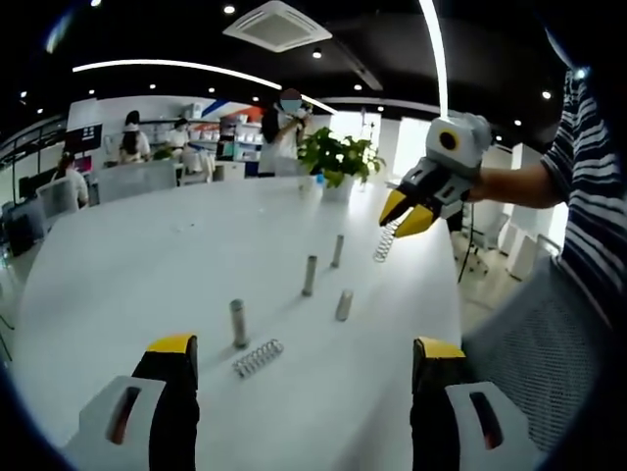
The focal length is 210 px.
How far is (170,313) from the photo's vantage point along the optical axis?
201 millimetres

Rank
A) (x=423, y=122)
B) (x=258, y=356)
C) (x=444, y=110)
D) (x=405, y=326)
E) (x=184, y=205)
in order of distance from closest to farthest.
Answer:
(x=258, y=356) < (x=405, y=326) < (x=184, y=205) < (x=444, y=110) < (x=423, y=122)

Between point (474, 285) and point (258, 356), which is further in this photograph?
point (474, 285)

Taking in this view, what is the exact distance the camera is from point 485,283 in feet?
6.758

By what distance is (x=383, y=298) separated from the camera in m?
0.293

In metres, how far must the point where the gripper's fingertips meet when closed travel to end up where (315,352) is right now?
0.095

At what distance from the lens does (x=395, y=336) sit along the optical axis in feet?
0.725

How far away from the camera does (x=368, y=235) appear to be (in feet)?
1.769

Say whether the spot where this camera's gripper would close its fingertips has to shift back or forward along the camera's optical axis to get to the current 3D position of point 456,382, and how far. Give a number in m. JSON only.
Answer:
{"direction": "back", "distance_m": 0.061}

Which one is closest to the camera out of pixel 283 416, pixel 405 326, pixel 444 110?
pixel 283 416

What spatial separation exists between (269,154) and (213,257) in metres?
1.415

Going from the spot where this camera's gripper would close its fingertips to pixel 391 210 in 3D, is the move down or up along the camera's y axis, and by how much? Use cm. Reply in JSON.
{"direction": "up", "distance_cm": 9.5}

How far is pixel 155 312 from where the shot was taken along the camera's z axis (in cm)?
19.3

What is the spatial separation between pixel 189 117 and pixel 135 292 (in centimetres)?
565.6

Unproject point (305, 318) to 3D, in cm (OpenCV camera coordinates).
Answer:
(-0.8, 9.0, 24.0)

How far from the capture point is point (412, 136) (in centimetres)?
409.0

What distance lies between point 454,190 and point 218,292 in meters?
0.326

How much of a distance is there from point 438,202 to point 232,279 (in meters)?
0.293

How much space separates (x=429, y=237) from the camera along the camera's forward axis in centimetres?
61.2

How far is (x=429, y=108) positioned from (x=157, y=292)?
533.3cm

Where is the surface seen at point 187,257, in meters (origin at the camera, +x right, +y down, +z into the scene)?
(-0.220, 0.025, 0.322)

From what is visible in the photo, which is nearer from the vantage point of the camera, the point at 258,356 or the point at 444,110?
the point at 258,356

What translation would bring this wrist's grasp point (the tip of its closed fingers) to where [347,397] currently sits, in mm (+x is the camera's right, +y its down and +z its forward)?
(28, 78, 30)

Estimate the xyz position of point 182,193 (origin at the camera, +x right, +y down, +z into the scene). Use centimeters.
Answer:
(-57.4, -22.1, 77.9)

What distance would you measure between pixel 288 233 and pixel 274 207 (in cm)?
23.7

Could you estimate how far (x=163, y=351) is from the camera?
0.226ft

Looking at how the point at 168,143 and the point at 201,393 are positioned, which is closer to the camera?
the point at 201,393
